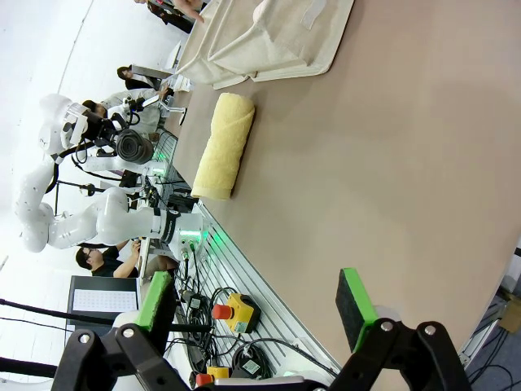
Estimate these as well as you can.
the yellow towel at x=221, y=147 width across: 3 inches.
the yellow towel at x=221, y=147 len: 8 inches.
the yellow towel at x=221, y=147 depth value: 22 inches.
